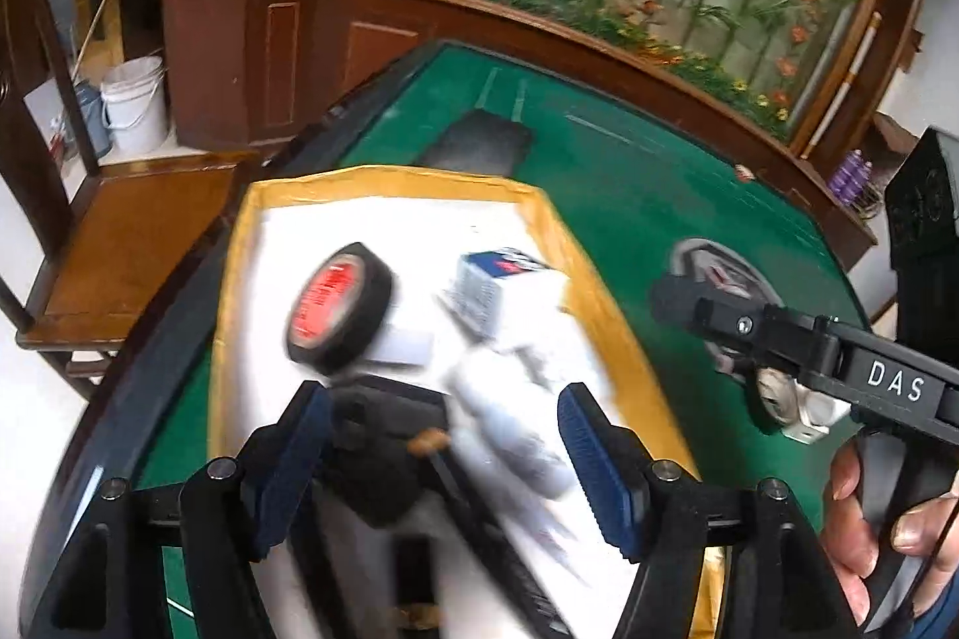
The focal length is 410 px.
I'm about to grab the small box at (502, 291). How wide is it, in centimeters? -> 4.8 cm.
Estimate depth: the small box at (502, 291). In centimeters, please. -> 17.0 cm.
